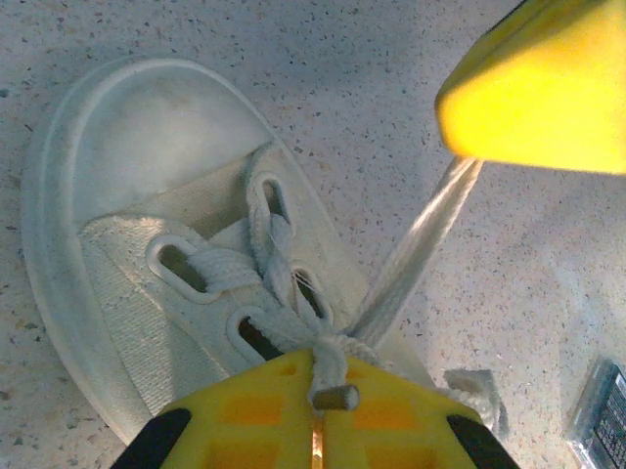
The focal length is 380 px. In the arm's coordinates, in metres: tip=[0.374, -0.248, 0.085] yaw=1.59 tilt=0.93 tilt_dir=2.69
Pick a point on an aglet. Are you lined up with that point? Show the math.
Aglet: pixel (339, 395)
Where the gripper would land if it went straight down: (224, 368)
Gap right in the picture: about -0.012 m, ignoring height (the point only appears right of the landing spot because of the viewpoint)
Gap up in the picture: about -0.003 m
Picture right, in the arm's axes = (cos(yaw), sin(yaw)) = (cos(1.59), sin(1.59)) = (-0.019, 1.000)
Picture up, in the arm's axes = (-sin(yaw), cos(yaw)) = (-1.000, -0.019)
Move = gap right * picture right + gap up * picture up = -0.012 * (-0.019, 1.000) + (-0.003) * (-1.000, -0.019) = (0.003, -0.012) m
Goal = tip + move = (0.374, -0.248) + (0.003, -0.012) = (0.377, -0.260) m
Length of the move = sqrt(0.003^2 + (-0.012)^2) = 0.012 m
Lined up (within 0.02 m)? 0.012 < 0.02, so yes
